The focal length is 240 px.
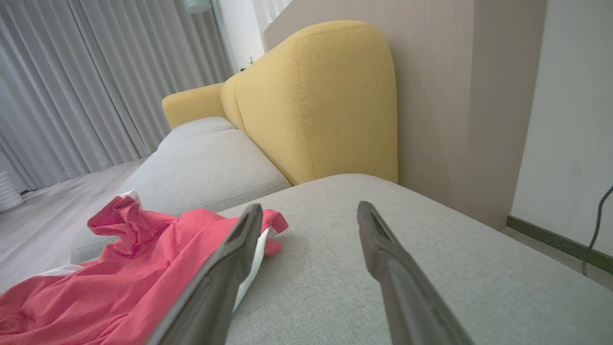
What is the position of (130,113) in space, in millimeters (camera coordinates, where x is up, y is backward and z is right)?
(999, -2951, -2248)

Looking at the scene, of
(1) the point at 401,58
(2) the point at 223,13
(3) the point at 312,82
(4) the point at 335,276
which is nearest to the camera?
(4) the point at 335,276

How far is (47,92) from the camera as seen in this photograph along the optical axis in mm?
2563

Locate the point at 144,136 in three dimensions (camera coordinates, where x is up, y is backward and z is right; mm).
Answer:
(736, -3097, -2161)

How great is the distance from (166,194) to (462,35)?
0.77 metres

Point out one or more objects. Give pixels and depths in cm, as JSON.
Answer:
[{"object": "backrest", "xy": [316, 100], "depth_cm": 55.6}]

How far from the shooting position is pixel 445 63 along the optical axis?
511mm

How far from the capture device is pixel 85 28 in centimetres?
251.4

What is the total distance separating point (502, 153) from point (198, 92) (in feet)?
8.73

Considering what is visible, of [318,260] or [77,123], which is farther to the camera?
[77,123]

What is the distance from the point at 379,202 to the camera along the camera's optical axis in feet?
1.21

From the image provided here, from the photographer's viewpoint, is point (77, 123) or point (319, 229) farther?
point (77, 123)

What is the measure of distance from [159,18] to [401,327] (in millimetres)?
3871

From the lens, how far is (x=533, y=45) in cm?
51.6

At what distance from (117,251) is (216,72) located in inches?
136.90

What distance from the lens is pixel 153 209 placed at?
0.57m

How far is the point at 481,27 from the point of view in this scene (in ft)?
1.45

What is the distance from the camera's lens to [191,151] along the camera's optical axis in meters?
1.00
